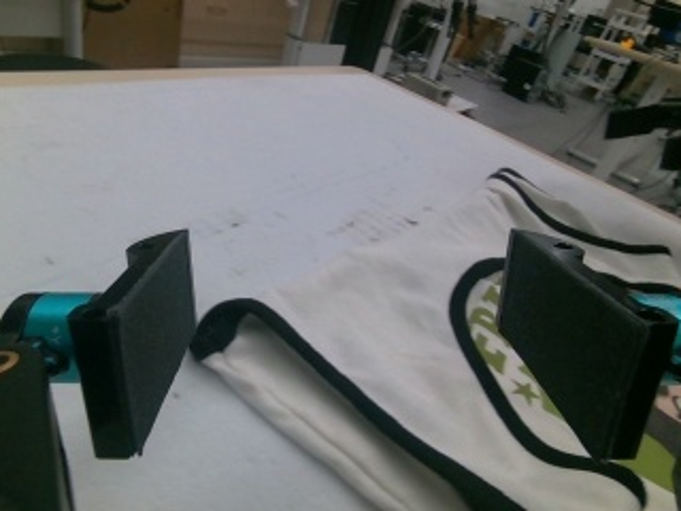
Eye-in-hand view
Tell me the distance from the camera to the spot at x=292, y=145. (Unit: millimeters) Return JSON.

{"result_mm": 368}

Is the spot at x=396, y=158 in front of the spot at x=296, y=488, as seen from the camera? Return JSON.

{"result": false}

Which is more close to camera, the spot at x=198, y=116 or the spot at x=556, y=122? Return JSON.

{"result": "spot at x=198, y=116"}

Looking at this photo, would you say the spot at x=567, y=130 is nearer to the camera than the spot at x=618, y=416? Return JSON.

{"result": false}

